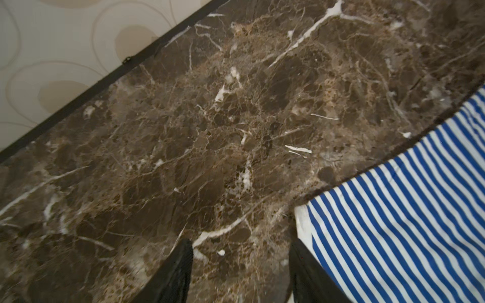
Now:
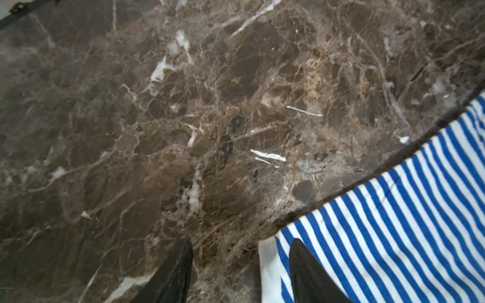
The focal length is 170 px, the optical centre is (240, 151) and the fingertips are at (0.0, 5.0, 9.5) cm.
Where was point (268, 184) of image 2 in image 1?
[299, 170]
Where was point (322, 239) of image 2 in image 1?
[342, 209]
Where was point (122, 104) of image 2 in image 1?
[197, 118]
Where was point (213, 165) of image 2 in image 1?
[259, 156]
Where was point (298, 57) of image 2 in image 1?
[317, 78]
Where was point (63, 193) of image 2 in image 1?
[162, 176]
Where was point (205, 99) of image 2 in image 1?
[252, 111]
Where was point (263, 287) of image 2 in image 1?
[299, 240]
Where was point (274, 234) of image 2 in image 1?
[305, 203]
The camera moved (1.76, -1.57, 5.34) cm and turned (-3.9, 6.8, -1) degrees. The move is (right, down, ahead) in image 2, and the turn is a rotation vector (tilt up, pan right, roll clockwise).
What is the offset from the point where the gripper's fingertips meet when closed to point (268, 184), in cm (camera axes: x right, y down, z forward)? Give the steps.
Same point in image 1: (299, 170)
Lens distortion: small
Without the rotation = (299, 170) rotated by (3.9, -6.8, 1) degrees = (277, 159)
Shift in y = 159 - 184 = -25 px
Pixels from centre = 159 - 151 = 8 px
Depth = (focal length * move down - pixels from centre * move ahead) / shift = (170 * (-1.57) - 8 * 5.34) / (-25) = (-266.9 - 42.72) / (-25) = -309.62 / (-25) = 12.4 cm
Right of the camera = (x - centre x) * depth / focal length = (268 - 240) * 12.4 / 170 = 2.0 cm
Down from the camera = (y - centre y) * depth / focal length = (184 - 151) * 12.4 / 170 = 2.4 cm
From the fingertips = (right, down, depth) - fingertips = (2.0, 2.4, 12.4) - (0.0, 5.0, 9.5) = (2.0, -2.6, 2.9) cm
Between the fingers? no
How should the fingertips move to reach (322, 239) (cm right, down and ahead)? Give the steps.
Same point in image 1: (342, 209)
Lens distortion: small
Without the rotation = (342, 209) rotated by (3.9, -6.8, 1) degrees = (314, 195)
Shift in y = 195 - 239 = -44 px
Pixels from centre = 195 - 151 = 44 px
Depth = (focal length * move down - pixels from centre * move ahead) / shift = (170 * (-1.57) - 44 * 5.34) / (-44) = (-266.9 - 234.96) / (-44) = -501.86 / (-44) = 11.4 cm
Right of the camera ~ 5.5 cm
Down from the camera ~ 5.6 cm
From the fingertips = (right, down, depth) - fingertips = (5.5, 5.6, 11.4) - (0.0, 5.0, 9.5) = (5.5, 0.6, 1.9) cm
Between the fingers? no
